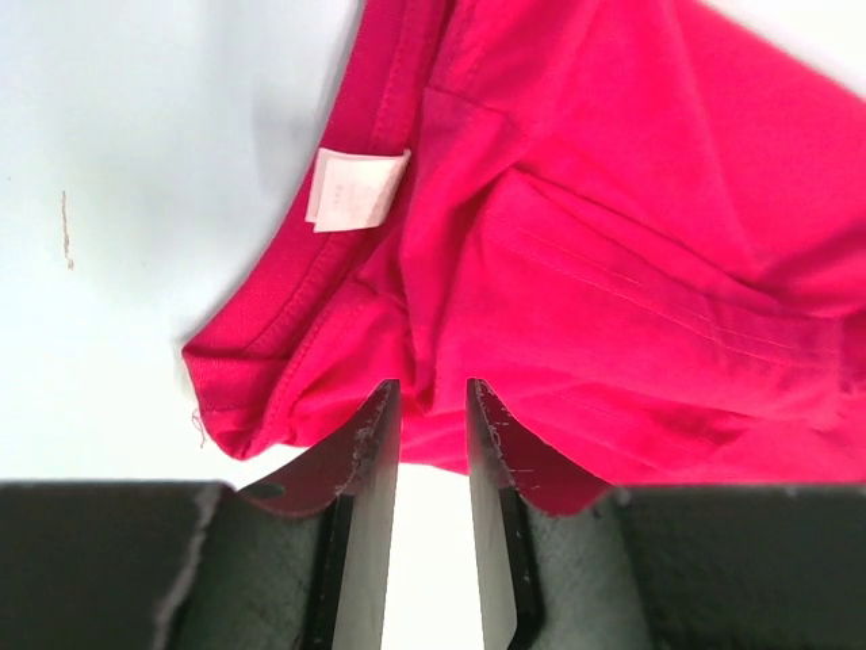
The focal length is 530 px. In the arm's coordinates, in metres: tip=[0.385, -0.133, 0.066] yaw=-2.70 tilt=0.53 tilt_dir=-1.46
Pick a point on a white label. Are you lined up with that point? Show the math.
White label: at (353, 190)
Spot straight below the gripper: (405, 339)
Gap right in the picture: about -0.015 m
Gap up in the picture: about 0.051 m
Picture right, in the arm's axes = (cos(yaw), sin(yaw)) = (cos(-2.70), sin(-2.70)) = (-0.904, -0.427)
Picture up, in the arm's axes = (-sin(yaw), cos(yaw)) = (0.427, -0.904)
Move = gap right * picture right + gap up * picture up = -0.015 * (-0.904, -0.427) + 0.051 * (0.427, -0.904) = (0.035, -0.040) m
Goal = tip + move = (0.385, -0.133) + (0.035, -0.040) = (0.420, -0.173) m
Distance to move = sqrt(0.035^2 + (-0.040)^2) = 0.053 m
Lined up (within 0.02 m)? 0.053 >= 0.02, so no
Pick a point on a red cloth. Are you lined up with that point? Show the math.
Red cloth: at (620, 237)
Spot straight below the gripper: (405, 339)
Gap right in the picture: about 0.076 m
Gap up in the picture: about 0.032 m
Picture right, in the arm's axes = (cos(yaw), sin(yaw)) = (cos(-2.70), sin(-2.70)) = (-0.904, -0.427)
Picture up, in the arm's axes = (-sin(yaw), cos(yaw)) = (0.427, -0.904)
Move = gap right * picture right + gap up * picture up = 0.076 * (-0.904, -0.427) + 0.032 * (0.427, -0.904) = (-0.055, -0.061) m
Goal = tip + move = (0.385, -0.133) + (-0.055, -0.061) = (0.330, -0.194) m
Distance to move = sqrt((-0.055)^2 + (-0.061)^2) = 0.082 m
Lined up (within 0.02 m)? 0.082 >= 0.02, so no
